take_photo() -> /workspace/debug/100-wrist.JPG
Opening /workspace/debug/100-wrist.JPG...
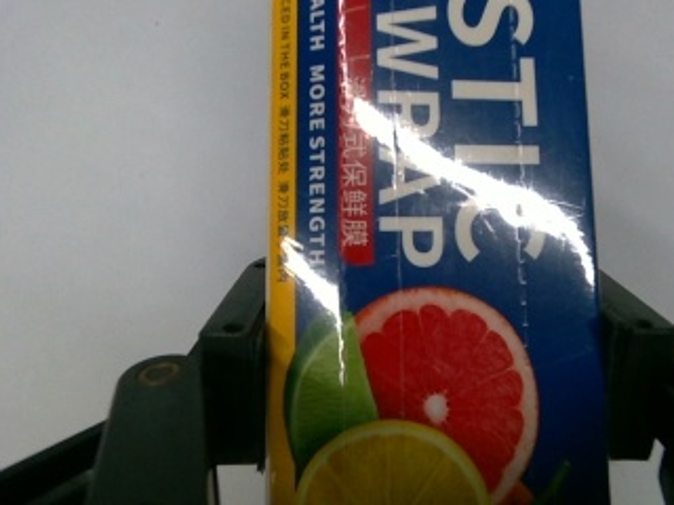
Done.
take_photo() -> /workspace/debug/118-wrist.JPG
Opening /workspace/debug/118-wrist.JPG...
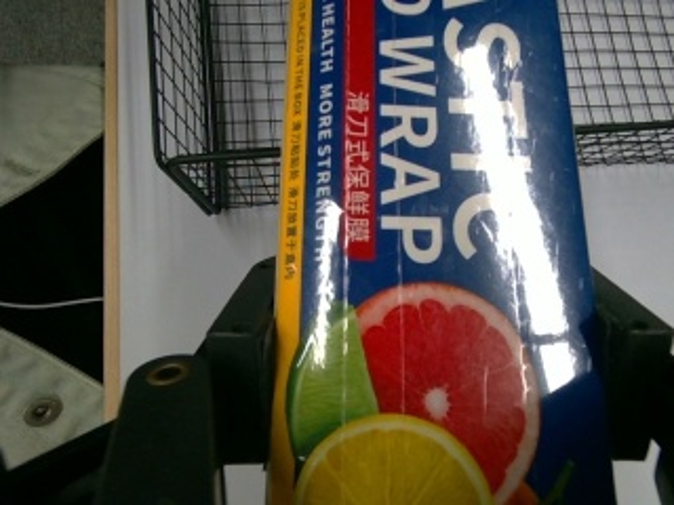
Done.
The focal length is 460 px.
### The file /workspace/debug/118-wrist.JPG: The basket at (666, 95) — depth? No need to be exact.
27 cm.

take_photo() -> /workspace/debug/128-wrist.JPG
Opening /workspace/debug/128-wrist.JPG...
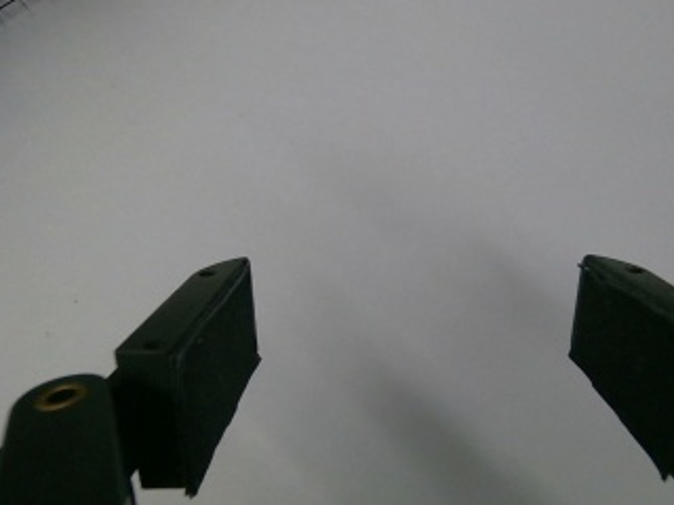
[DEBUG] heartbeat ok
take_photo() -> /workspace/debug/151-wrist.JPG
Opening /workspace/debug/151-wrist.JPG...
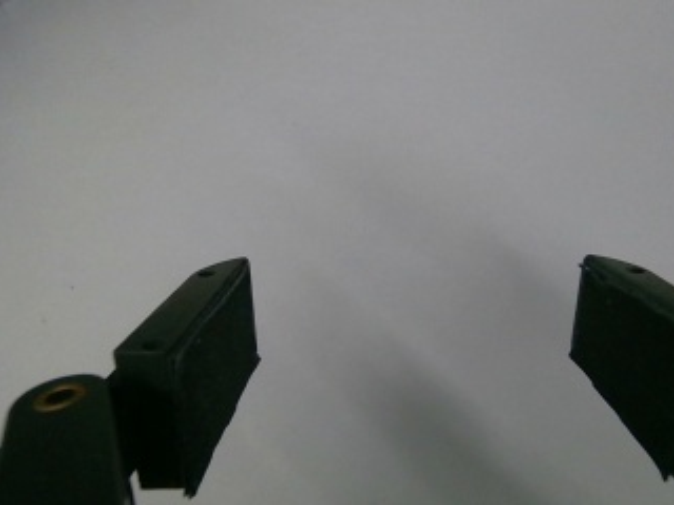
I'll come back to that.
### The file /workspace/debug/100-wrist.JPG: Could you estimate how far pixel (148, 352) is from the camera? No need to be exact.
13 cm.

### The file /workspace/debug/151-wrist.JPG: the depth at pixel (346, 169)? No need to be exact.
18 cm.

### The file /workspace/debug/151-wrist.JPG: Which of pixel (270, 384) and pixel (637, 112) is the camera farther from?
Pixel (637, 112).

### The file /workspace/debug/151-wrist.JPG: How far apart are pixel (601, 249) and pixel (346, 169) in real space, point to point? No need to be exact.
10 cm.

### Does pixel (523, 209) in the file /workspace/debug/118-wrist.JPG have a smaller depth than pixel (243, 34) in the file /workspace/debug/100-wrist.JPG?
Yes.

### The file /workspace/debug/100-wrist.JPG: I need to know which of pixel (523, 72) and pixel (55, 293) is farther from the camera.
Pixel (55, 293).

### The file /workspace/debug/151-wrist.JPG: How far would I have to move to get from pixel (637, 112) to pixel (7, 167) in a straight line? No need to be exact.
26 cm.

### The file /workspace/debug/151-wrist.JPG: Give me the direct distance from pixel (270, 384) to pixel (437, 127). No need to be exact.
12 cm.

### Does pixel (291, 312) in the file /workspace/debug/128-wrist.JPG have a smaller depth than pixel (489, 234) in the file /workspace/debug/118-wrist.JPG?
No.

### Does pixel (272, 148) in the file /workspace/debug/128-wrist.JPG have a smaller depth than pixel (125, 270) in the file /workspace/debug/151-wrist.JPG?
No.

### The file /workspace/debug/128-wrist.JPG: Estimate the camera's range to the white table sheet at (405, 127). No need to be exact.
20 cm.

